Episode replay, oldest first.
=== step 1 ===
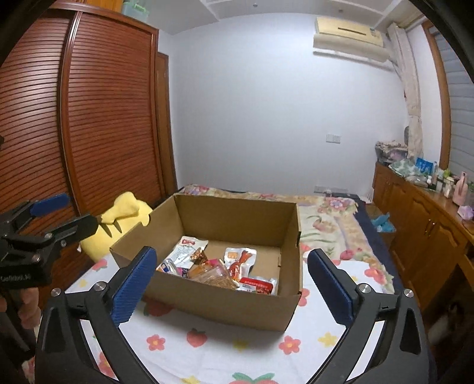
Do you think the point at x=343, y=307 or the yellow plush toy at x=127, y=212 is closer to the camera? the point at x=343, y=307
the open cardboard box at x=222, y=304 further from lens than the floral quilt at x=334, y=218 nope
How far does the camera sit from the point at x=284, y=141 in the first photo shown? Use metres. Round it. 1.92 metres
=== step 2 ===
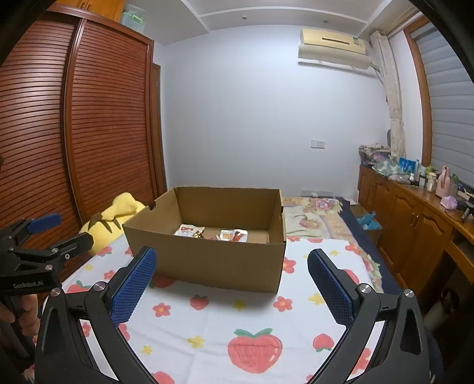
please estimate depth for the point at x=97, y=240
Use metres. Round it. 0.57 metres
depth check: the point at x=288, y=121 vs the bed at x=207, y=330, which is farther the point at x=288, y=121
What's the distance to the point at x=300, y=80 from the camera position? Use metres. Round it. 1.69 metres
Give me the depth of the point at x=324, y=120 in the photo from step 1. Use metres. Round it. 1.69 metres
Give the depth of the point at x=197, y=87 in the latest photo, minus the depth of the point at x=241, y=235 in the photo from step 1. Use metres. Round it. 1.52 metres
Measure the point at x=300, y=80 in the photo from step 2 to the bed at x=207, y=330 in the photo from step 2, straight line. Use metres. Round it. 2.29 metres
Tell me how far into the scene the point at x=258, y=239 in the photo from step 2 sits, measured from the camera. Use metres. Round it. 0.47 metres
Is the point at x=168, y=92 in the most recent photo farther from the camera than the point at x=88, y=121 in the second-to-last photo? yep
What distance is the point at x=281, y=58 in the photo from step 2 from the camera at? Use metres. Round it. 1.63 metres
